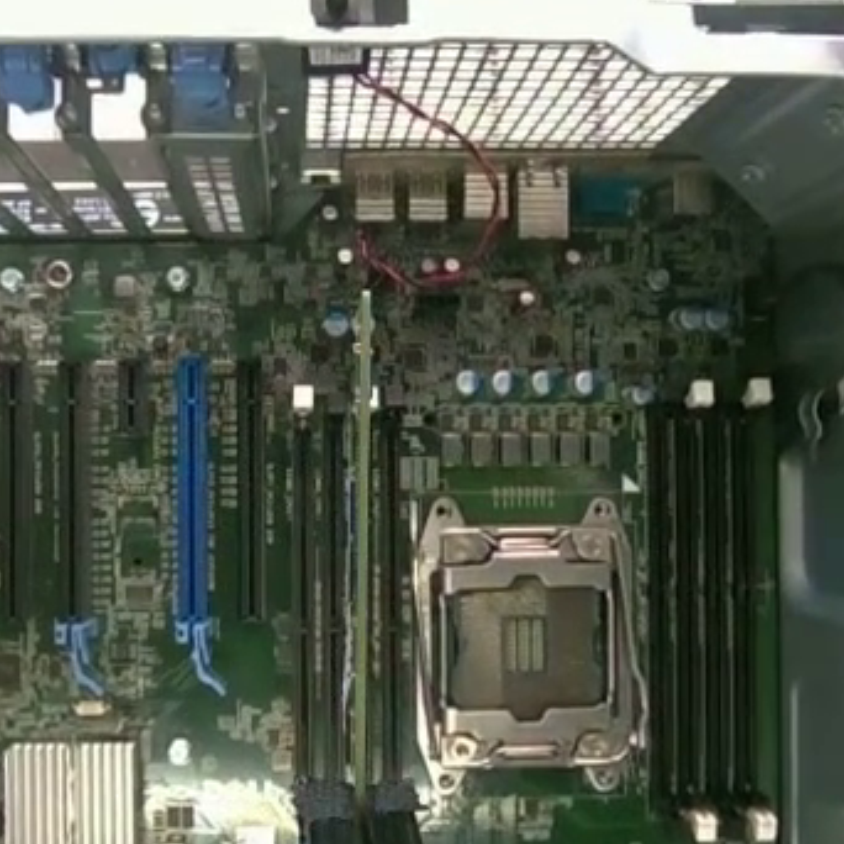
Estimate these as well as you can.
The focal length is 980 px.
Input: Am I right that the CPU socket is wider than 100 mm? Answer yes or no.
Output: No
